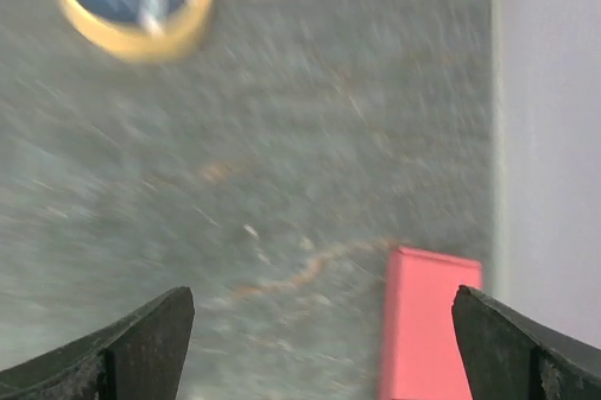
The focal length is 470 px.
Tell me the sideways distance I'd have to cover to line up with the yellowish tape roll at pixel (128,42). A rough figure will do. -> Left: 14 centimetres.
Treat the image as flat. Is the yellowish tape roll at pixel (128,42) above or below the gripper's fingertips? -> Above.
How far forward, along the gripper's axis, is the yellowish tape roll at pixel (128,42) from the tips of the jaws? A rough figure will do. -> 26 centimetres.
